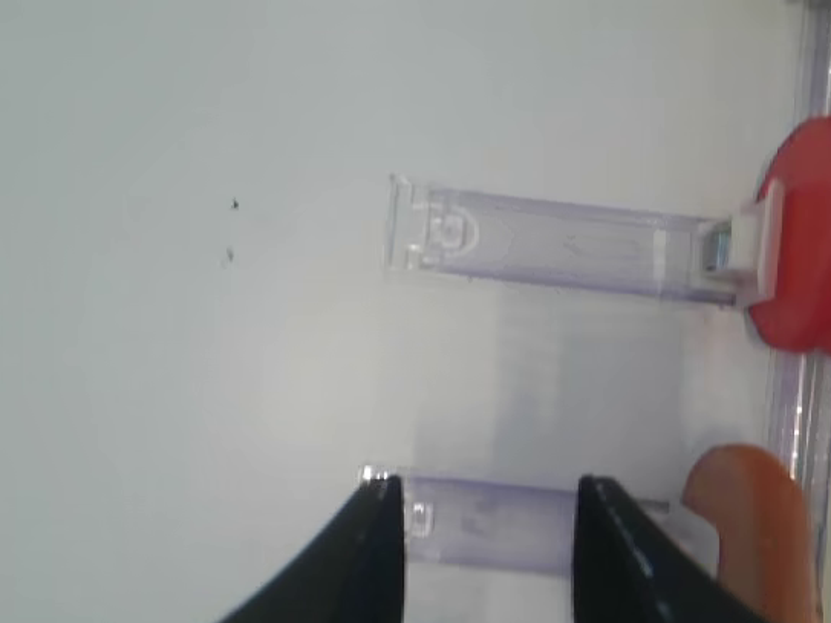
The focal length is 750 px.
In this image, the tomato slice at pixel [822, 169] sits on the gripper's right.
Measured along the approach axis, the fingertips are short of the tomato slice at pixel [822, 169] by 144 mm.
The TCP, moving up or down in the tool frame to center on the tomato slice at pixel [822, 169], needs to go 30 mm up.
